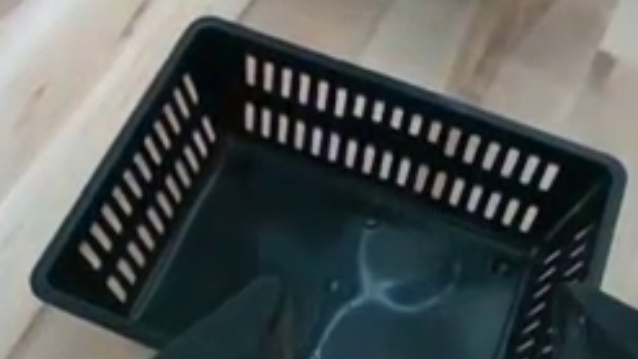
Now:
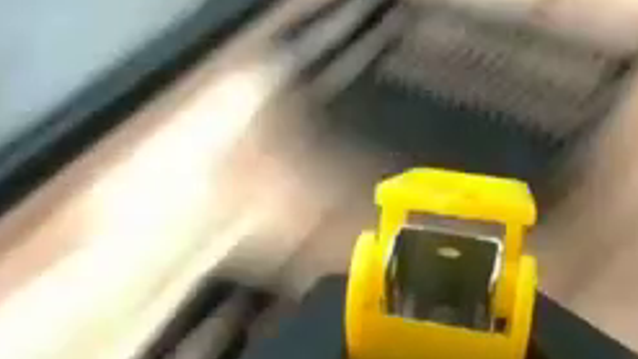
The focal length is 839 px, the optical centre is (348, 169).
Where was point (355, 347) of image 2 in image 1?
moved
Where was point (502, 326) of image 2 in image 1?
moved
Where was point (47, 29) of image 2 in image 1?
out of view
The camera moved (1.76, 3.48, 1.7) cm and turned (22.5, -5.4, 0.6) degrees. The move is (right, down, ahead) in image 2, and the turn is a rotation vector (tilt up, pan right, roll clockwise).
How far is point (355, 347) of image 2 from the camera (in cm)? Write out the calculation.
Same point in image 1: it moved, so can't triangulate
Depth: about 8.6 cm
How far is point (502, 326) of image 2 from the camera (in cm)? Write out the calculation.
Same point in image 1: it moved, so can't triangulate
Depth: about 8.5 cm
